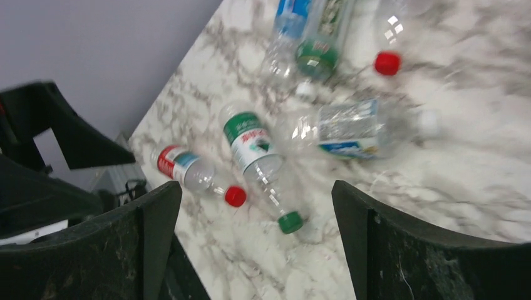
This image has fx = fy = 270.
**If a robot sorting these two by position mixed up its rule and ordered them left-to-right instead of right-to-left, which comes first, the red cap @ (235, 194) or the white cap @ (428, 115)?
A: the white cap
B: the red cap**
B: the red cap

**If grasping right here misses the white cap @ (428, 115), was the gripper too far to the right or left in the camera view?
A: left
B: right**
A: left

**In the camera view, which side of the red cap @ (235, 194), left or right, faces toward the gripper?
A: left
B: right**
B: right

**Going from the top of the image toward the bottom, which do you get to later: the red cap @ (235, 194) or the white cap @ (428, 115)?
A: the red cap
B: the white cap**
A: the red cap

